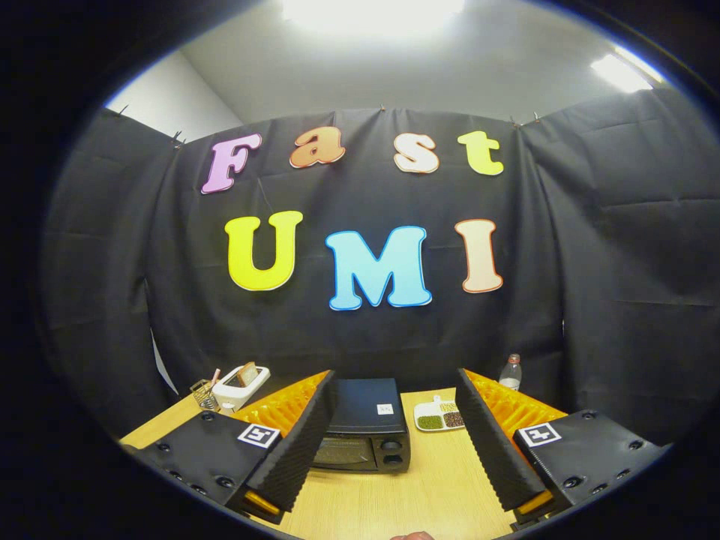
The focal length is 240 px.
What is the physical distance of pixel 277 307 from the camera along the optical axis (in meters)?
0.836

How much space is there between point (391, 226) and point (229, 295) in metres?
0.693

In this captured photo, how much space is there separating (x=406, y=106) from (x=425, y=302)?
3.483ft

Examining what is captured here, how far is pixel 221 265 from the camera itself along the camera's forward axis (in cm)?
86.0

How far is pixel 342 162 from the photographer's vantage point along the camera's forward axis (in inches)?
35.16

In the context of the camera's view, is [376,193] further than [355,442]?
Yes

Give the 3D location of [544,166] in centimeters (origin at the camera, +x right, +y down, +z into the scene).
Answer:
(80.9, -56.2, 76.1)

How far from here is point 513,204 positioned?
0.832 m

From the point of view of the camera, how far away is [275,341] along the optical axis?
0.819 m

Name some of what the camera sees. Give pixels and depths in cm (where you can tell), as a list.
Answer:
- white plate [438, 415]: 53.8 cm
- small wire holder [202, 392]
- clear bottle [510, 373]
- wooden tabletop [406, 495]
- white toaster [240, 384]: 51.3 cm

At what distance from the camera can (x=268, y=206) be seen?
88.7 centimetres

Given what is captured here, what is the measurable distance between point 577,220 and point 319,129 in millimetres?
1178

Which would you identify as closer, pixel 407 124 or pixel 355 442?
pixel 355 442

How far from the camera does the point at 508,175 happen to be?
33.38 inches

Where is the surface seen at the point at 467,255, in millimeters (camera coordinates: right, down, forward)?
(396, -64, 832)

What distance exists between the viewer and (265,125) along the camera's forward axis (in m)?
0.909

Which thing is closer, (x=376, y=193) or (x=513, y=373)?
(x=513, y=373)

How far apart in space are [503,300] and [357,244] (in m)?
0.609
